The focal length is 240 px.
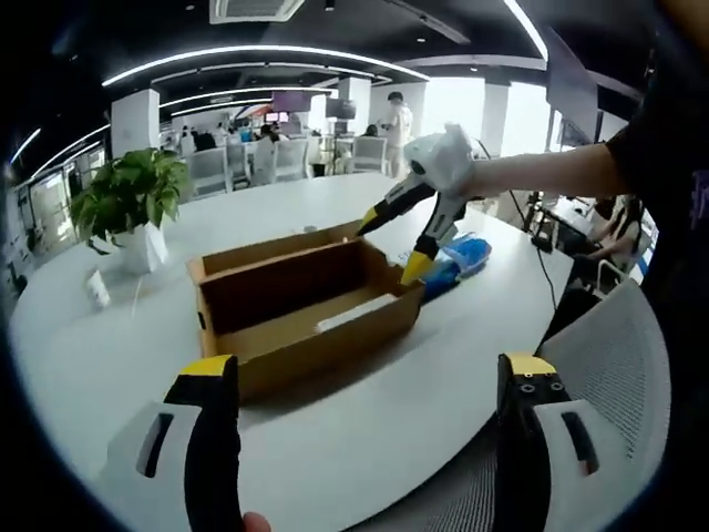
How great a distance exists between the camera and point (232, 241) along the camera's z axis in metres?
0.558

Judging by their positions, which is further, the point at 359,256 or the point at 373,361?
the point at 359,256

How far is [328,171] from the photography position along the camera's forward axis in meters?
4.250

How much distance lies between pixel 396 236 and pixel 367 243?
246mm

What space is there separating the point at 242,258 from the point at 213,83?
21.573 ft

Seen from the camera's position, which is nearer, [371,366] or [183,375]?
[183,375]

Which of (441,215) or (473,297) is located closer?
(441,215)

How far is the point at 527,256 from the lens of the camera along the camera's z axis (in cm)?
59.9

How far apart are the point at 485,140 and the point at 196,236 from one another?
5.391 metres

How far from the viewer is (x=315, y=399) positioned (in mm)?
245

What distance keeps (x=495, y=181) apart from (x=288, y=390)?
378 mm

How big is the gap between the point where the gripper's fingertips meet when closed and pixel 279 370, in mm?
156

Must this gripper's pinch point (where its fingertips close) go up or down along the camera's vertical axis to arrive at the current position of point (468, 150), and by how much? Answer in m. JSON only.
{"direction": "up", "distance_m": 0.174}

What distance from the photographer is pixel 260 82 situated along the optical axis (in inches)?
183.92

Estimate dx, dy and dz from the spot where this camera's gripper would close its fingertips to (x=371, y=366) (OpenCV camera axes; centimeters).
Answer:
(1.2, 9.8, 17.2)

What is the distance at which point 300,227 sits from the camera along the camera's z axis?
64.5cm

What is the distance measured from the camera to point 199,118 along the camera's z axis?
174.82 inches

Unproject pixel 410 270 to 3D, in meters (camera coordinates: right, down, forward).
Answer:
(0.052, 0.015, 0.265)

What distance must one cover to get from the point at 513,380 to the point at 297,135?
11.567 ft

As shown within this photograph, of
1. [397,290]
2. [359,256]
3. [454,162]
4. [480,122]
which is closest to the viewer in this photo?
[454,162]

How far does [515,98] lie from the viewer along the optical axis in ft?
10.798

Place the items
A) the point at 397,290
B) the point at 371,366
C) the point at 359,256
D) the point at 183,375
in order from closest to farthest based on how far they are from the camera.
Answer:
1. the point at 183,375
2. the point at 371,366
3. the point at 397,290
4. the point at 359,256

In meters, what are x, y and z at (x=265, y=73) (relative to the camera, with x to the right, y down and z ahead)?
(-2.503, -4.630, 4.164)

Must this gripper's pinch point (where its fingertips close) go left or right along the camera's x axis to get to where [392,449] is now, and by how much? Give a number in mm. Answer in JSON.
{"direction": "right", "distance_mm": 34}

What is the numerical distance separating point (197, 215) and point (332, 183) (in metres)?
0.643

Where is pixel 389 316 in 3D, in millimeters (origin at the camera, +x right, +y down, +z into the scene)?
(32, 76, 294)

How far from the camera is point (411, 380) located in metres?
0.278
